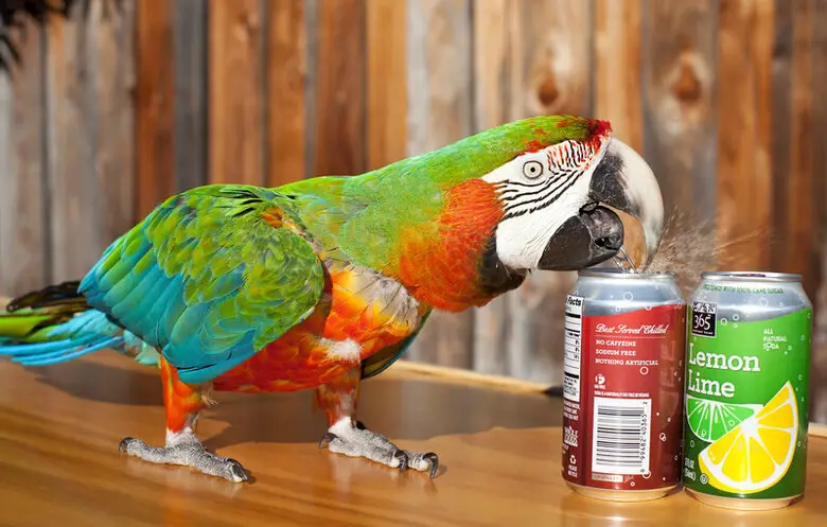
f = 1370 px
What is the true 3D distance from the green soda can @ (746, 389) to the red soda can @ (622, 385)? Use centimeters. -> 6 centimetres.
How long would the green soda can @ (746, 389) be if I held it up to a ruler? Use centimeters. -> 12 centimetres.
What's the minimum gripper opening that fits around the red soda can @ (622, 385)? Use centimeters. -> 6 centimetres.
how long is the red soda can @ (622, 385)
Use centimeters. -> 12 centimetres.
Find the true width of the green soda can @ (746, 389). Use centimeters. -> 6 centimetres.
